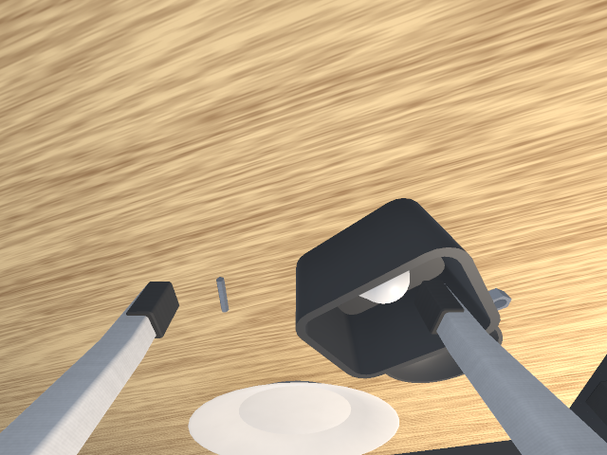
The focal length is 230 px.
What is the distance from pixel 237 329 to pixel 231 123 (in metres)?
0.173

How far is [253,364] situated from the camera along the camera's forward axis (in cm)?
24.3

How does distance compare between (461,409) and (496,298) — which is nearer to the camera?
(496,298)

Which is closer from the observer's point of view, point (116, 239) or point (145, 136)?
point (145, 136)

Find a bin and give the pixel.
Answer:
(370, 263)

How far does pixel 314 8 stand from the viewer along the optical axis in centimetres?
9.8

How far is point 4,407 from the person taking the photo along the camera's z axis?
0.282 metres

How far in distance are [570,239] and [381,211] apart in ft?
0.470

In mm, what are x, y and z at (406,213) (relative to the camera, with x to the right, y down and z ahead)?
(57, -8, 130)

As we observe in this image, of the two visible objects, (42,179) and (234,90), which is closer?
(234,90)

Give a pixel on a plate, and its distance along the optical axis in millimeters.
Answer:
(294,421), 311 millimeters

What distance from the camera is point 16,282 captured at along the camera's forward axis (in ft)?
0.579

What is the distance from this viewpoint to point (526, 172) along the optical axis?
0.455 ft

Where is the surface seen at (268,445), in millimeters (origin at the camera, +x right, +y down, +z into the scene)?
(-50, 314, 336)

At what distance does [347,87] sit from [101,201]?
0.514 feet

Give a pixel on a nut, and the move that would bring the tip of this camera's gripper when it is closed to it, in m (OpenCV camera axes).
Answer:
(502, 296), offset (0.157, 0.025, 0.081)

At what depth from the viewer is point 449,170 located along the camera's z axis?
0.137m

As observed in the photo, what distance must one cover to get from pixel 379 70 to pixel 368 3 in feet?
0.082

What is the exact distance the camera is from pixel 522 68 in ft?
0.364

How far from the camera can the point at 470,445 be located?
432 mm
